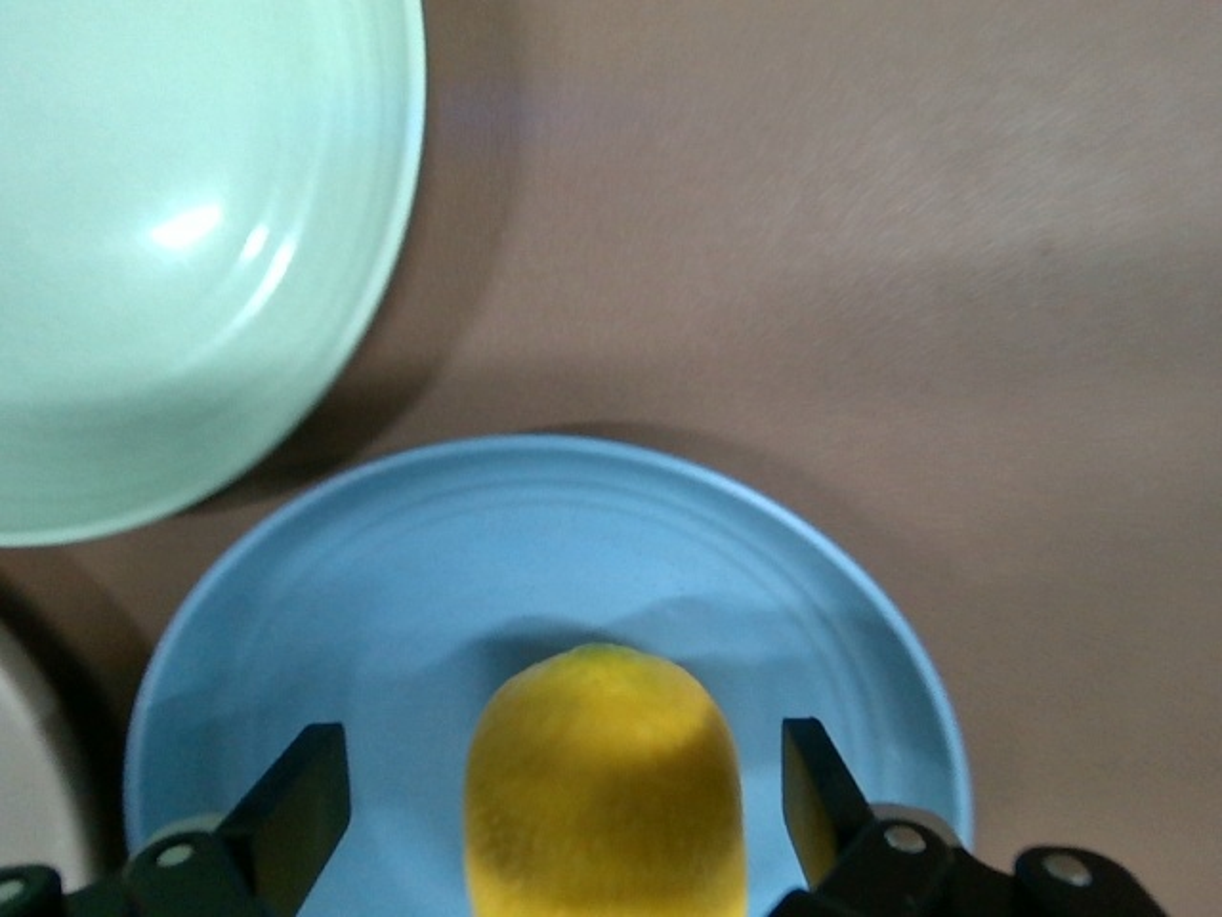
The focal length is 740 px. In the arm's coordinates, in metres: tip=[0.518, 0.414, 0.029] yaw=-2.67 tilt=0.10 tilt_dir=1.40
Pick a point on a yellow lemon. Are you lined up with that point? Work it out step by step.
Yellow lemon: at (604, 784)
Where the gripper would land: (567, 730)
Gap right in the image ≈ 0.010 m
Gap up in the image ≈ 0.004 m
Image right, in the arm's axes = (cos(yaw), sin(yaw)) = (cos(-2.67), sin(-2.67)) = (-0.891, -0.454)
Image up, in the arm's axes = (-sin(yaw), cos(yaw)) = (0.454, -0.891)
Move = gap right × image right + gap up × image up = 0.010 × (-0.891, -0.454) + 0.004 × (0.454, -0.891) = (-0.007, -0.008) m
New position = tip + move = (0.518, 0.414) + (-0.007, -0.008) = (0.511, 0.406) m
Length of the move = √((-0.007)² + (-0.008)²) = 0.011 m
Lined up (within 0.02 m)? 0.011 < 0.02, so yes
